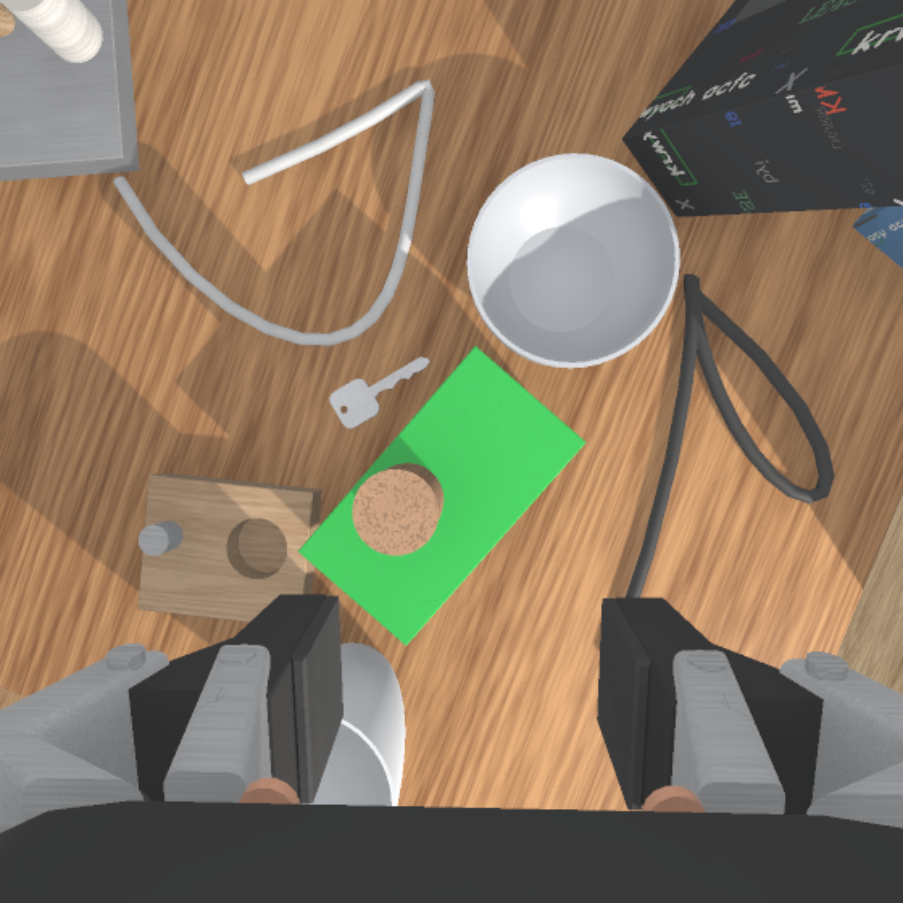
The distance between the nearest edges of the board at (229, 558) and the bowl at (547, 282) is 11 centimeters.
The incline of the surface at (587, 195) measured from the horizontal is 50°.
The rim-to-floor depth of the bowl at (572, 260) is 3 centimeters.
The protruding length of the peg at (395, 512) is 4 centimeters.
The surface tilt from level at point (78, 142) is 0°.
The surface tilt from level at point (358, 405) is 0°.
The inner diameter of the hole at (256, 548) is 3 centimeters.
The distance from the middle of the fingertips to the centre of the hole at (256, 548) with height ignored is 10 centimeters.
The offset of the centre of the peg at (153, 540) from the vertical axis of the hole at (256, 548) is 4 centimeters.
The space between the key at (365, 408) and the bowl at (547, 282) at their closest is 4 centimeters.
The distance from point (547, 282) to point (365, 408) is 11 centimeters.
